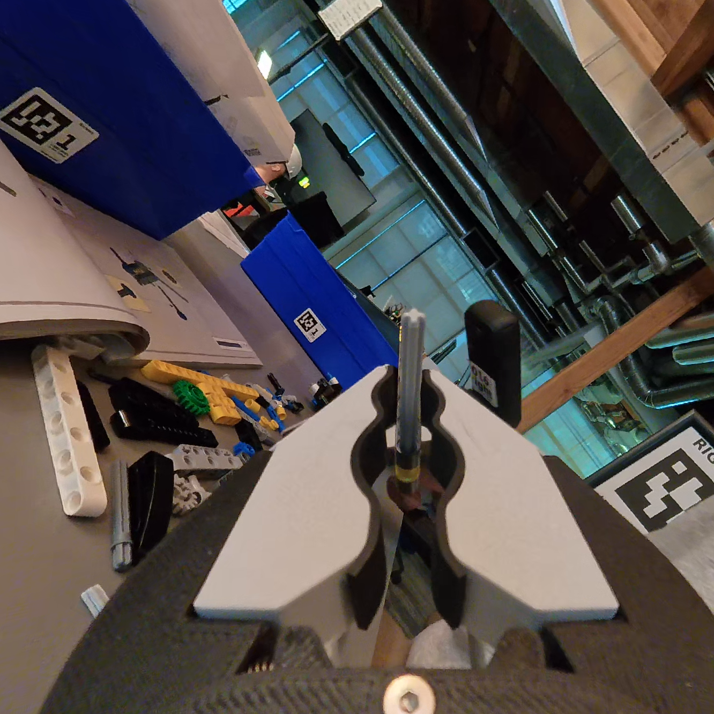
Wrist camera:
Depth of the thin grey axle at (410, 368) from the viewer?
A) 6.8 cm
B) 13.8 cm
B)

Work out how far the yellow bush at (406, 473) is from the camera's viewpoint.
A) 6.2 cm
B) 13.1 cm
C) 2.9 cm
D) 1.4 cm
B)

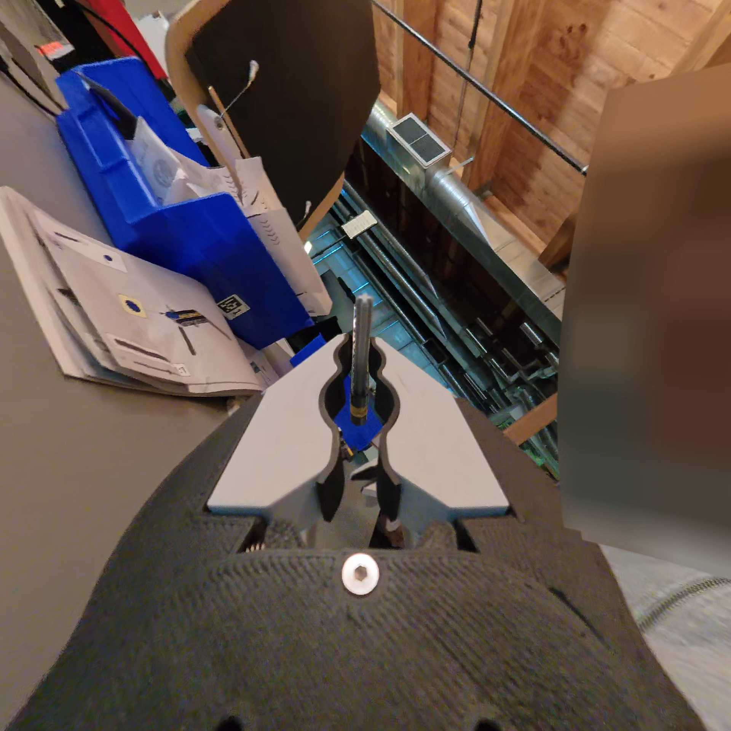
Depth of the blue bin at (198, 245) from the viewer?
A) 58.8 cm
B) 27.5 cm
C) 12.9 cm
B)

Work out how far the open instruction booklet at (138, 316) is from the camera's viewpoint.
A) 11.0 cm
B) 20.7 cm
B)

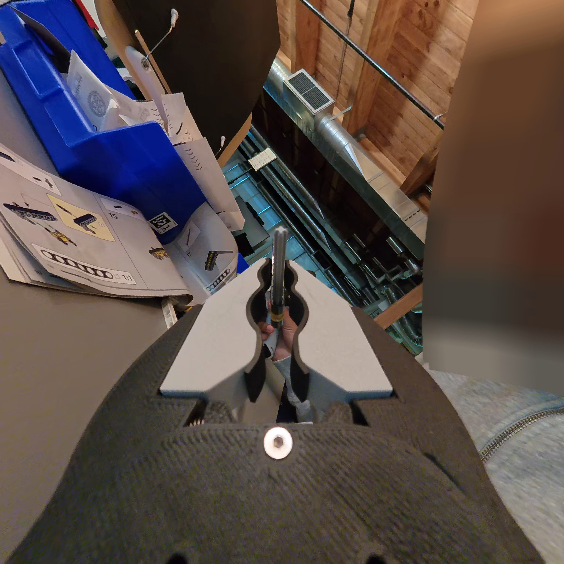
Depth of the spot at pixel (420, 58) from the viewer?
A) 238.6 cm
B) 343.3 cm
C) 710.5 cm
D) 493.9 cm
A)

Work out how far the open instruction booklet at (85, 238) is from the camera's viewpoint.
A) 9.6 cm
B) 18.2 cm
B)

